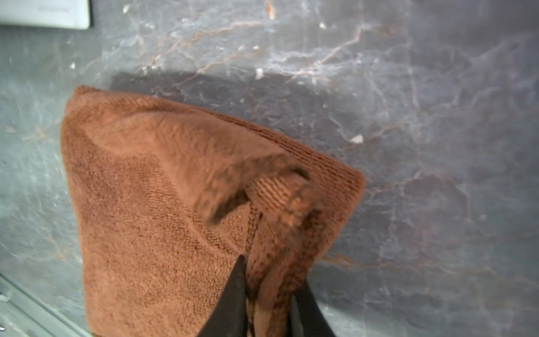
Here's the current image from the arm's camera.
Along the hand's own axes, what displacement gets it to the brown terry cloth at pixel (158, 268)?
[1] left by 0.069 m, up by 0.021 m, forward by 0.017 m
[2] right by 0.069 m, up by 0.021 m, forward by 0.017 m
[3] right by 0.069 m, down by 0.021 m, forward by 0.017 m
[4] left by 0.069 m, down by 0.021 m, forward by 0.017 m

[4] left by 0.069 m, down by 0.021 m, forward by 0.017 m

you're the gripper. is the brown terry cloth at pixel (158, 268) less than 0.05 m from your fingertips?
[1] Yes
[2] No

[2] No

